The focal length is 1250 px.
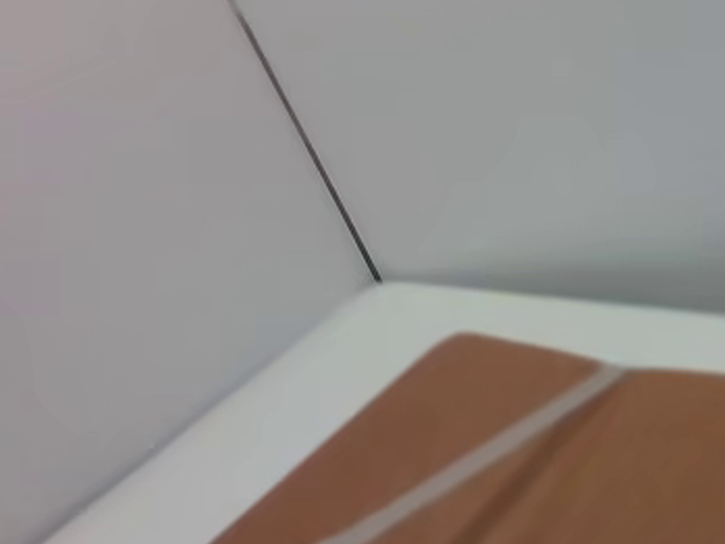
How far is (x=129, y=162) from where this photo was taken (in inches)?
35.18

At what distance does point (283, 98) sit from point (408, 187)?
4.82 inches

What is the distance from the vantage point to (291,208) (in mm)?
969

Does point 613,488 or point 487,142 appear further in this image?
point 487,142

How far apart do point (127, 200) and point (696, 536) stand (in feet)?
2.10

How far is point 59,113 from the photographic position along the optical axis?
86.3cm

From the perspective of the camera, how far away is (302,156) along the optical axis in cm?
96.8

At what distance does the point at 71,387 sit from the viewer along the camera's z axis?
89.0 centimetres

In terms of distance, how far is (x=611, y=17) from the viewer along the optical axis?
0.70 m

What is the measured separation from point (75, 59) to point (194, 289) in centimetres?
18.4

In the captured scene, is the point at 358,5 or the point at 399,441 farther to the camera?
the point at 358,5

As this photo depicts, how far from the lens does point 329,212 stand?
98.8 cm

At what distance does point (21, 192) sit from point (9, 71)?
79 mm

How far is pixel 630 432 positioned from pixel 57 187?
22.86 inches

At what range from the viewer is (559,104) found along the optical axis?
0.76 meters

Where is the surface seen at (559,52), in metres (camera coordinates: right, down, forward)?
(0.116, -0.129, 0.737)

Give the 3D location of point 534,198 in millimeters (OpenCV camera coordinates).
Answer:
(113, -48, 818)

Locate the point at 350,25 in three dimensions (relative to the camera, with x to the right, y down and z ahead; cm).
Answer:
(-0.8, -16.5, 84.7)

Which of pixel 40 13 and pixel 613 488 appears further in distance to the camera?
pixel 40 13

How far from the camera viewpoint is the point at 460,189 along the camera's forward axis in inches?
34.09

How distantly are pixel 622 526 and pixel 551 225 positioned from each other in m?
0.50
